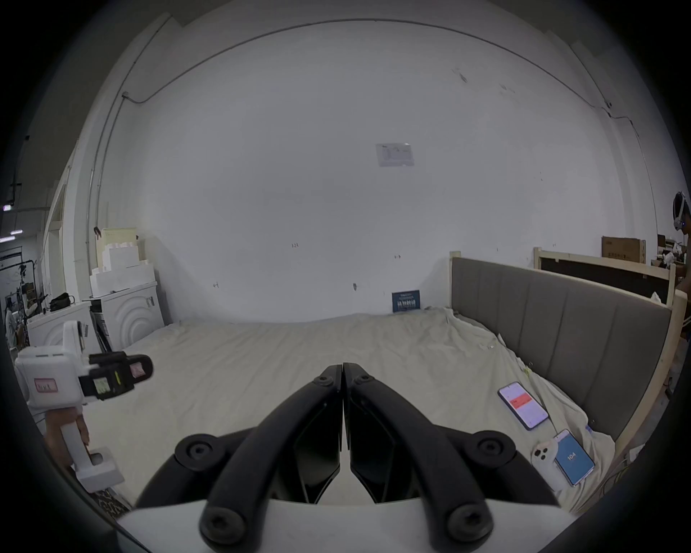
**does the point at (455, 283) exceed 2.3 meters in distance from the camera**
No.

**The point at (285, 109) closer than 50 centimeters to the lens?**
No.

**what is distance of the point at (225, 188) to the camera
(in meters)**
Its depth is about 1.172 meters.

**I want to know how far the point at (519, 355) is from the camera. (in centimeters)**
The depth is 49.0 centimeters.

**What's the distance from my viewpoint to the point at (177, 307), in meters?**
Maybe 1.329 meters.

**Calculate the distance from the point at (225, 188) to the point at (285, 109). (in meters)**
I'd say 0.696 meters.

